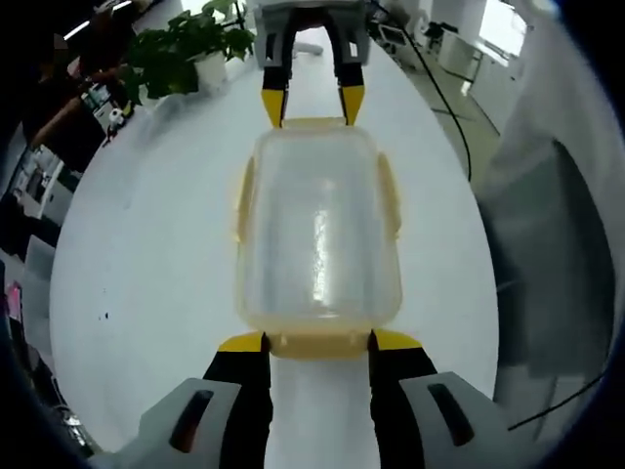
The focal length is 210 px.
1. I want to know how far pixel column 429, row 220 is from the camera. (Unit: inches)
9.1in.
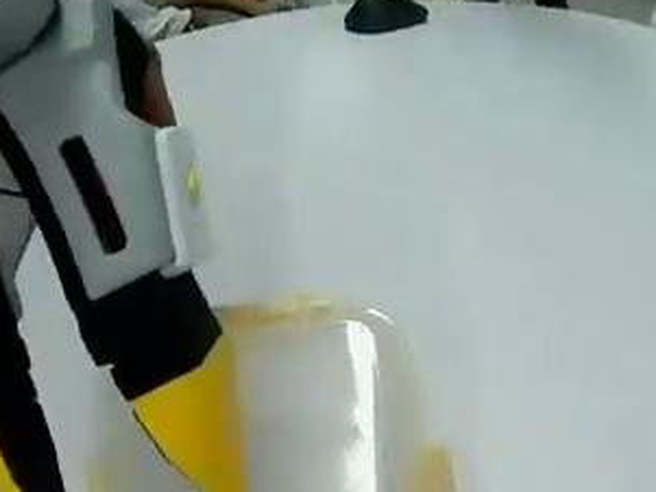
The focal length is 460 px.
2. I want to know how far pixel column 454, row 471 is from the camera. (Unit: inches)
7.3in.
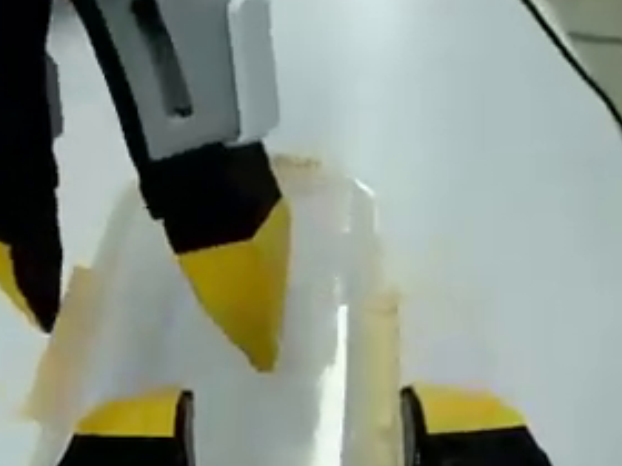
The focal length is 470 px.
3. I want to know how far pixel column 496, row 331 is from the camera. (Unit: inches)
8.4in.
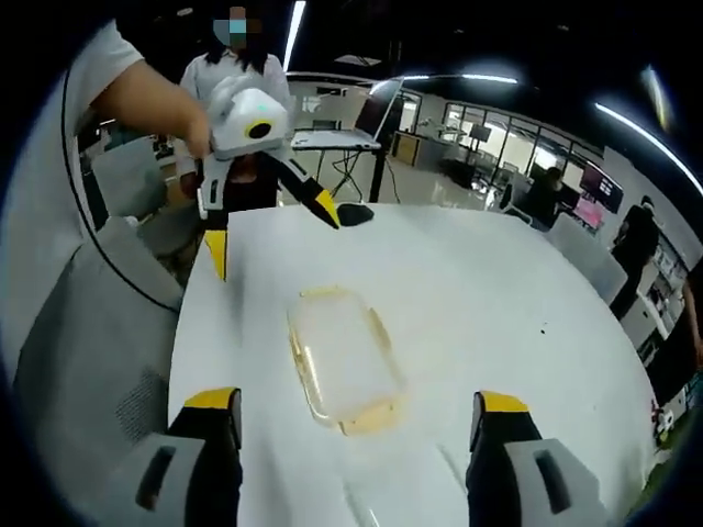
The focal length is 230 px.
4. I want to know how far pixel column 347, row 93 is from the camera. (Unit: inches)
176.9in.
